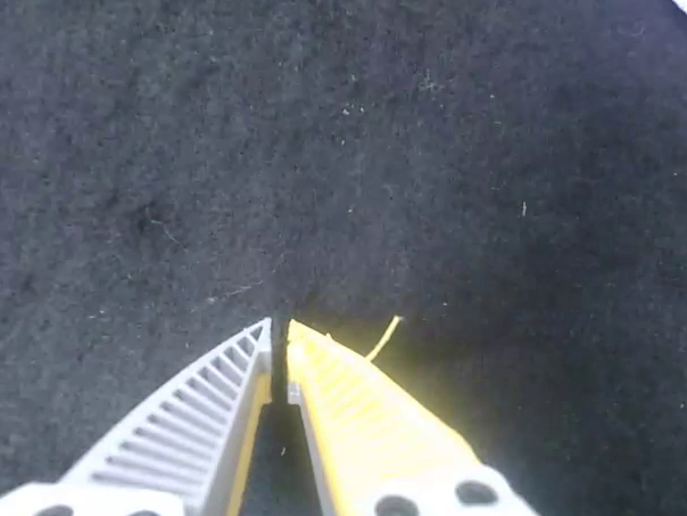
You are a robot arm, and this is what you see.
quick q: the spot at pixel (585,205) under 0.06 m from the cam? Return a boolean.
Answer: False
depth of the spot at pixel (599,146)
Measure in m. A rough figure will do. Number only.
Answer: 0.15
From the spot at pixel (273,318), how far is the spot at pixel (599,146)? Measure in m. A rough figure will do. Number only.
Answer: 0.10
